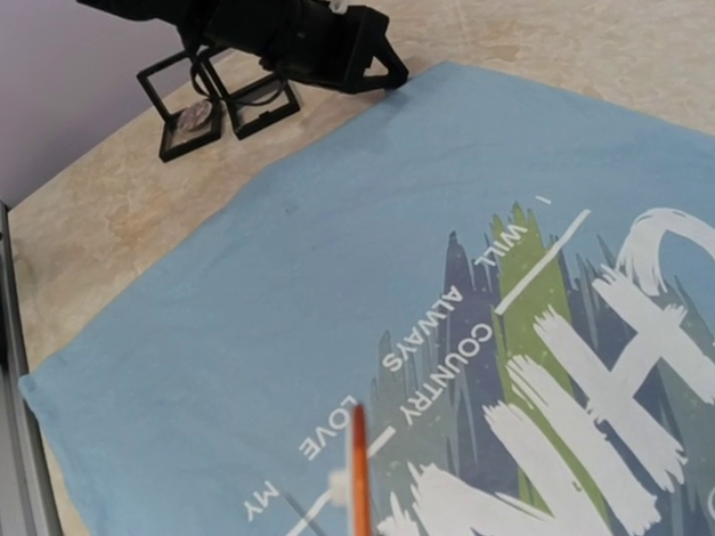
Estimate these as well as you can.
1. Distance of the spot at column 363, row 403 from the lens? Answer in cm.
33.0 centimetres
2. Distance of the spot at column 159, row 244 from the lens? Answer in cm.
49.6 centimetres
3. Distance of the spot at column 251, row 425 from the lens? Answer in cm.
34.4 centimetres
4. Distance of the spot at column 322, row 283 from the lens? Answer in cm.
40.1 centimetres
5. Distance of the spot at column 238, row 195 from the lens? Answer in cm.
49.6 centimetres
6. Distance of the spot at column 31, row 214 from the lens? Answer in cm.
62.9 centimetres
